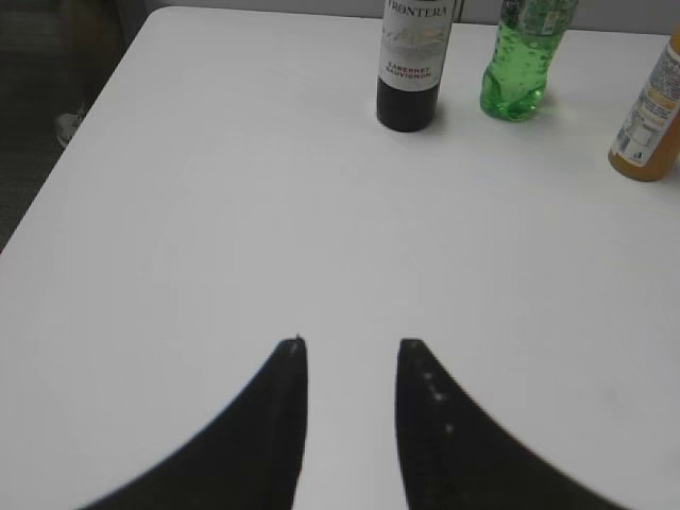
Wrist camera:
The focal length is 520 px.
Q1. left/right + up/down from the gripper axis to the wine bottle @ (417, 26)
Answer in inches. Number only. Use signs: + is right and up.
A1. +2.3, +3.4

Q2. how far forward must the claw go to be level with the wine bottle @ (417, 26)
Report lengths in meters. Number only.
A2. 0.377

